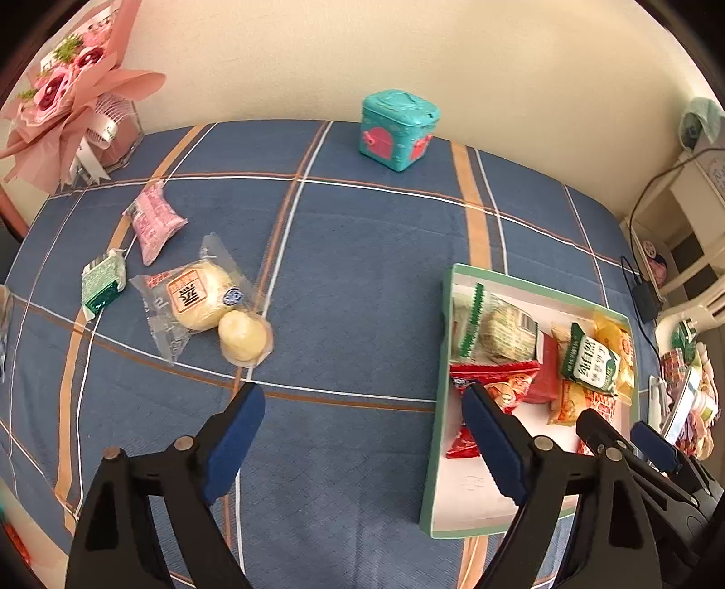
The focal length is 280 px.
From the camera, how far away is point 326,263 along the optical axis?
0.250 metres

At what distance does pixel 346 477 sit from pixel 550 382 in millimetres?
192

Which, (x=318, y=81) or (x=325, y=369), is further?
(x=318, y=81)

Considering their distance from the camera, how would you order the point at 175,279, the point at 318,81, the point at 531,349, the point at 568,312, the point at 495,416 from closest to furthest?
the point at 495,416
the point at 175,279
the point at 531,349
the point at 568,312
the point at 318,81

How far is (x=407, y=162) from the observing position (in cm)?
30.6

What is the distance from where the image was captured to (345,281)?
0.245 meters

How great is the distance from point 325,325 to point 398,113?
235mm

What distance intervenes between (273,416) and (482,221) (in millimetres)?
295

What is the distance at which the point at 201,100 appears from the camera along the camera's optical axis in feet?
1.054

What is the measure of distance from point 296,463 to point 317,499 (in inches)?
1.33

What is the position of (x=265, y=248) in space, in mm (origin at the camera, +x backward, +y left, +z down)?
(-249, 91, -59)

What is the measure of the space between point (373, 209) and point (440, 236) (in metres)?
0.076

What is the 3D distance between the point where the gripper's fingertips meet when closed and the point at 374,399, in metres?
0.088

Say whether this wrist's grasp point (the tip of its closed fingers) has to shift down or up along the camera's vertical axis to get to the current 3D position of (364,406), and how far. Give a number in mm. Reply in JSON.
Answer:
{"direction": "down", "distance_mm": 39}

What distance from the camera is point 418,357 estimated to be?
22.7 cm

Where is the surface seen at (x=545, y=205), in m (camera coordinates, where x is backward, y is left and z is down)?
(-0.337, -0.282, -0.163)

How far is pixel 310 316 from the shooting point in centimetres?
23.0

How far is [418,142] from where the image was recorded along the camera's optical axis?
0.922ft

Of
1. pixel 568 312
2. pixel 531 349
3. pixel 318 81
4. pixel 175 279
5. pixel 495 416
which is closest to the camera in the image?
pixel 495 416

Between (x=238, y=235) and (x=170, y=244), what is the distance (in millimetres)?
82

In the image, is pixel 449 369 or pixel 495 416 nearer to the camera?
pixel 495 416

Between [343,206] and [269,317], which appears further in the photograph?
[343,206]

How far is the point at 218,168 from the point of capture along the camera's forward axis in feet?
0.945

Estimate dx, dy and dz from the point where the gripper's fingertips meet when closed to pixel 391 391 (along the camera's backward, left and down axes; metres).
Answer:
(-0.084, -0.024, 0.029)

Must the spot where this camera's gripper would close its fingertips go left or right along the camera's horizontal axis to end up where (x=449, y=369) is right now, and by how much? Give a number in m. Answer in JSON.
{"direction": "right", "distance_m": 0.065}

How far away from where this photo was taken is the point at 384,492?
0.182 m

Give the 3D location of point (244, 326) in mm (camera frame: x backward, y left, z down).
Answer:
(-186, 83, 11)
